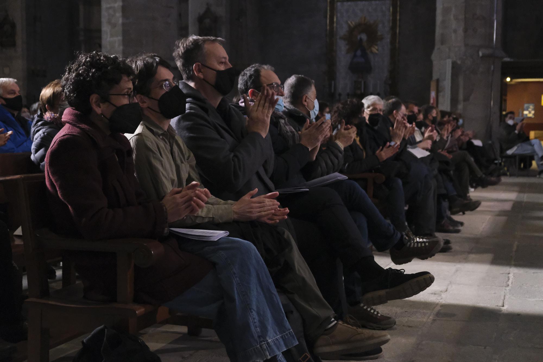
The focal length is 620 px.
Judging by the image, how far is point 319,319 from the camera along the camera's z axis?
253 cm

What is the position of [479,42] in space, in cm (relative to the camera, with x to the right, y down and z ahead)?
(439, -293, 1319)

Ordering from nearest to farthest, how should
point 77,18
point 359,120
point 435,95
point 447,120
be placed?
1. point 359,120
2. point 447,120
3. point 435,95
4. point 77,18

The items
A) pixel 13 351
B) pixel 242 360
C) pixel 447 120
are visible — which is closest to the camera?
pixel 242 360

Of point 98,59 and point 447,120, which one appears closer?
point 98,59

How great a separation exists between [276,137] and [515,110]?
1704 cm

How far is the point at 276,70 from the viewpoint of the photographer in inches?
750

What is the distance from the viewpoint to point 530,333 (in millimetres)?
3248

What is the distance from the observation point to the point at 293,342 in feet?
7.39

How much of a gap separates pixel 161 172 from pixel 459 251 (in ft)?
12.2

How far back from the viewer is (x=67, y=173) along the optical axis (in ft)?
7.06

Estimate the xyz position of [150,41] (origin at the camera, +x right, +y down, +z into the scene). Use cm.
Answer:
(-173, -198, 890)

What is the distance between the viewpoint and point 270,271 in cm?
253

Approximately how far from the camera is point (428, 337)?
3.19 meters

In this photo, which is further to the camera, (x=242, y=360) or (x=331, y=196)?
(x=331, y=196)

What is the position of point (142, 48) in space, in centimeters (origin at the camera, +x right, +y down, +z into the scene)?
(-185, -189, 892)

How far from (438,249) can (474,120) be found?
10.3 metres

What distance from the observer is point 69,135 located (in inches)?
86.3

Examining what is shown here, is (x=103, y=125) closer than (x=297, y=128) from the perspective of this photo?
Yes

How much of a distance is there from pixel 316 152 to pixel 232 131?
34.9 inches

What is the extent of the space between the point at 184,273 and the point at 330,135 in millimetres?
2116

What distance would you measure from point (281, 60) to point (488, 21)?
7.19 m

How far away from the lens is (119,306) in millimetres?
2164
